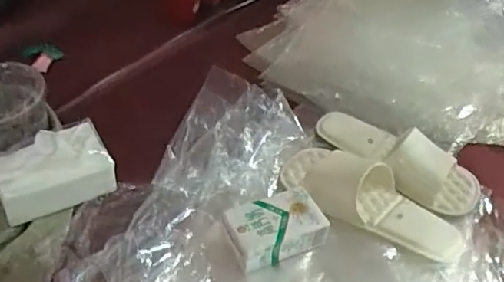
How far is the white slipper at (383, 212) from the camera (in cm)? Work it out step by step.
Edge pixels: (283, 167), (463, 244)
Physical span across the view ≈ 24.3 cm
Span in pixels = √((463 - 283)² + (244 - 167)²) = 196 px
Focal length ≈ 530 px
Distance = focal length · physical span / span in pixels = 530 · 24.3 / 196 = 65.7 cm
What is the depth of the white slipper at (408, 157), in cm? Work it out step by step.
Edge pixels: (332, 111), (473, 208)
Physical span across the view ≈ 23.3 cm
Span in pixels = √((473 - 332)² + (208 - 111)²) = 171 px
Distance = focal length · physical span / span in pixels = 530 · 23.3 / 171 = 72.2 cm
